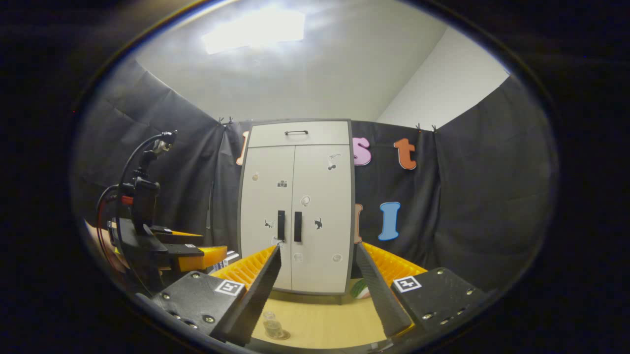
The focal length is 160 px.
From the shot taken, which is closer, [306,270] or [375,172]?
[306,270]

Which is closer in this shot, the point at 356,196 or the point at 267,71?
the point at 356,196

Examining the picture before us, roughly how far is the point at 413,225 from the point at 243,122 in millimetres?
1730

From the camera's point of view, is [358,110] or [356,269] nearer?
[356,269]

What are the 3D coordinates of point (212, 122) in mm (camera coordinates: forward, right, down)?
(1116, -925, -605)

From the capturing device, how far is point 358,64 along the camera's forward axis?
1.450 m

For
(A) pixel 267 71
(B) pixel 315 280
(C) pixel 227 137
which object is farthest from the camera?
(A) pixel 267 71

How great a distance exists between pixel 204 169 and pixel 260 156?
2.293 feet

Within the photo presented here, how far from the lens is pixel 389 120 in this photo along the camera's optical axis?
2.063 m

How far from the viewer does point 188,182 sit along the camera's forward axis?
89.5 centimetres

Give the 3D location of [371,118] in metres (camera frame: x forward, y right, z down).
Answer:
(2.698, 1.104, -1.383)

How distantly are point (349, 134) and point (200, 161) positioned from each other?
3.712 ft

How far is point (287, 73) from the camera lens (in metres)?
1.644

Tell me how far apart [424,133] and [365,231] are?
1.022 metres

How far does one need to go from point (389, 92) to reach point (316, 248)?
2580 mm

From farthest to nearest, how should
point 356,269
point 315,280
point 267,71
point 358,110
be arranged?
point 358,110
point 267,71
point 356,269
point 315,280

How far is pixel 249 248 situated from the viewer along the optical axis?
657mm

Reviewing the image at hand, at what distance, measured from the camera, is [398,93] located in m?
1.859

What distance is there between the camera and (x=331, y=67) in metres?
1.538

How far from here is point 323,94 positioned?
6.956 ft

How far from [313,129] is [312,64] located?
156.5 cm

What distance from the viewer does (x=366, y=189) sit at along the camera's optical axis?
1.007 metres

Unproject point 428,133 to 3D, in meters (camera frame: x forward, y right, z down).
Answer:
(1.036, 0.969, -0.456)
